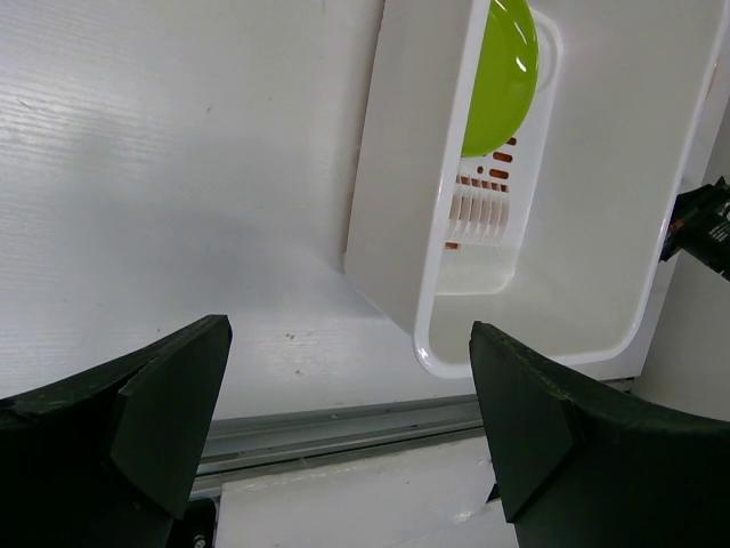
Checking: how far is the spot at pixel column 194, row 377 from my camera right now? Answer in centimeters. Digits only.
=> 12.1
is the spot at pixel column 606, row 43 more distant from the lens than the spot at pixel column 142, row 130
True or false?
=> True
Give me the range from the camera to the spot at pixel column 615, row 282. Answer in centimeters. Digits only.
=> 44.3
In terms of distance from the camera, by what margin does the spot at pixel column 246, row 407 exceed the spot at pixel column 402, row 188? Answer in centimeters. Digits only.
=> 11.2
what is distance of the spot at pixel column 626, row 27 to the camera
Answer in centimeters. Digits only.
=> 42.9
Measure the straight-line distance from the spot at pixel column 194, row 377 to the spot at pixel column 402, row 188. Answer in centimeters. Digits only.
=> 22.8
